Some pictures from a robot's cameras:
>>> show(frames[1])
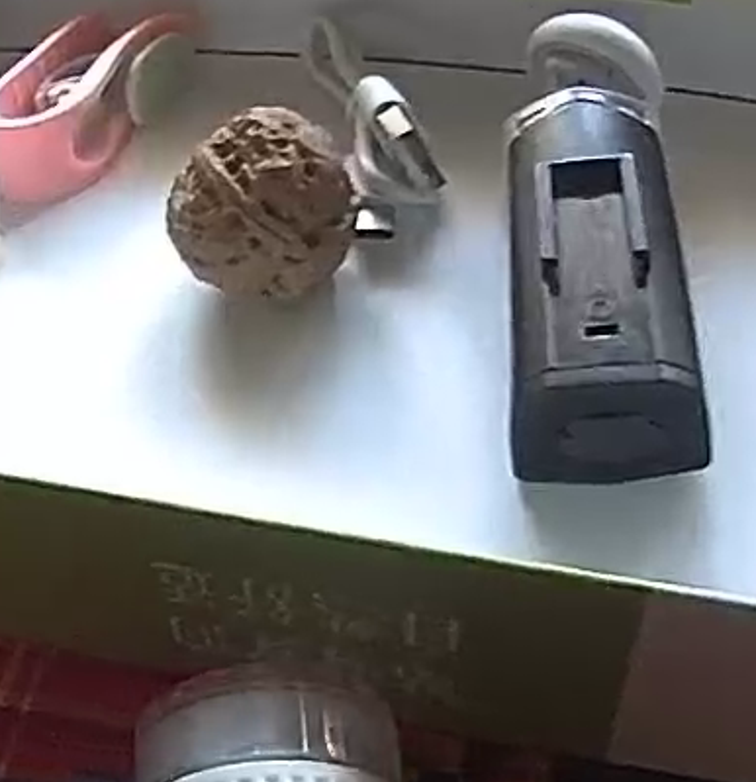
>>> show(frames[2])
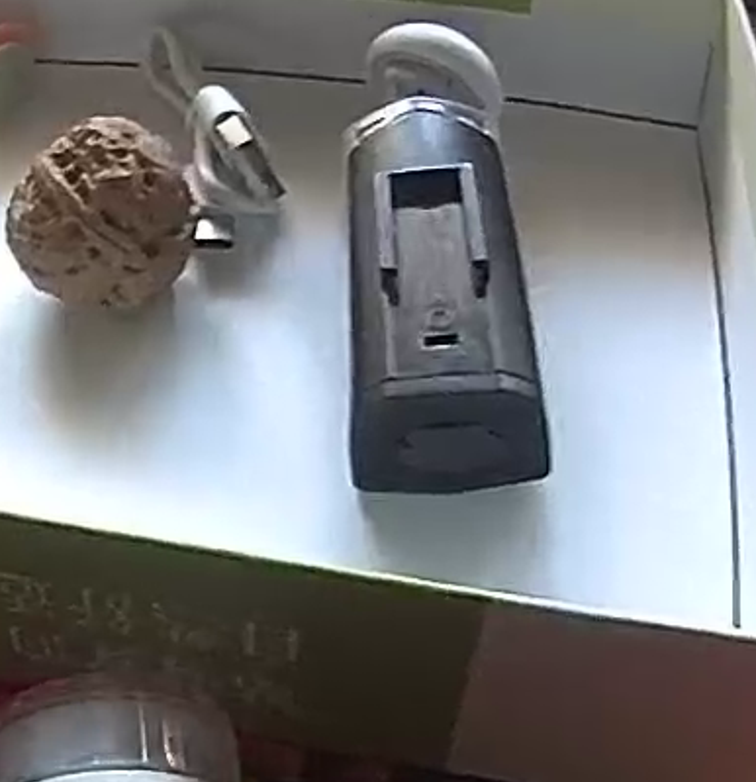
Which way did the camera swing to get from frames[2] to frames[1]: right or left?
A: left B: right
A
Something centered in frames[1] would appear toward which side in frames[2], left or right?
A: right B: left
B
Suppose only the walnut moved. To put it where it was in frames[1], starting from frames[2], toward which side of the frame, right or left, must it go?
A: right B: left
A
